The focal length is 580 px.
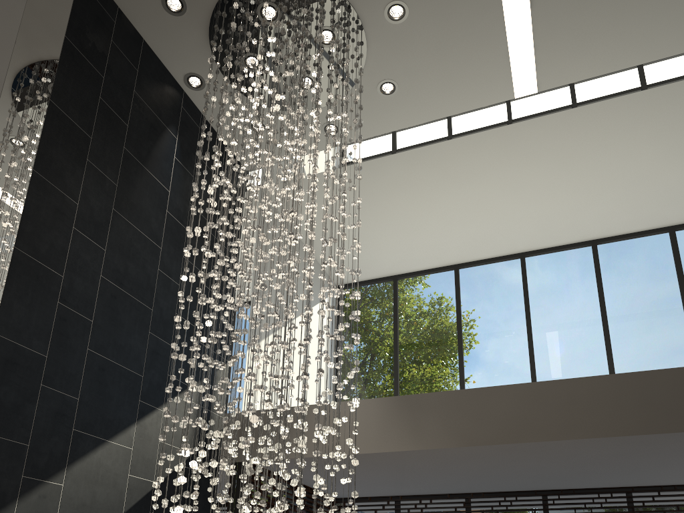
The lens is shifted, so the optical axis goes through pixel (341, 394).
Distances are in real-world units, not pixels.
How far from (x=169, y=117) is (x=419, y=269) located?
405cm

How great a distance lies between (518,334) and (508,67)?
3.21m

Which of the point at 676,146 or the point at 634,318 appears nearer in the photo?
the point at 676,146

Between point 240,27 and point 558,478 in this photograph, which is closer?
point 240,27

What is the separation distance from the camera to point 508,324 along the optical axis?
7.36m

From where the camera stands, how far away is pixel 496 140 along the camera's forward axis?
18.8 ft

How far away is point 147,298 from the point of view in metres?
4.48

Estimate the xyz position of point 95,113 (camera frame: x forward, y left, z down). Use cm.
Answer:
(414, 177, -203)

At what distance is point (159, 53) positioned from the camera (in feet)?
16.0

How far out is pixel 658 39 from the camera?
4.66 metres

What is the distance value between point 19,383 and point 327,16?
11.8 feet

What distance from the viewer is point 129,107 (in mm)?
4503

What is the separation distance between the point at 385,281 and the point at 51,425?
18.4 feet

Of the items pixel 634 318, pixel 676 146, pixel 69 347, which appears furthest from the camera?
pixel 634 318

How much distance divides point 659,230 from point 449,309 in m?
2.67

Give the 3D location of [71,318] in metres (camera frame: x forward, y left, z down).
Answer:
(3.75, 1.76, -0.50)

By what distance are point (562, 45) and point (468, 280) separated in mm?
3313

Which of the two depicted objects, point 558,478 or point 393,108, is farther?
point 558,478

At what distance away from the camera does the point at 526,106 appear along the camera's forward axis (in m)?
5.33

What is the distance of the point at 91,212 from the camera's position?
4008mm

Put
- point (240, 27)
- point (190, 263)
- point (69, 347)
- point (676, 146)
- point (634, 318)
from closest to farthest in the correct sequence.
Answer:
point (69, 347)
point (240, 27)
point (190, 263)
point (676, 146)
point (634, 318)

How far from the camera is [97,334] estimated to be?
395 centimetres

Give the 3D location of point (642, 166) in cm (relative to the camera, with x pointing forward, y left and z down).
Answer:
(603, -314, -239)
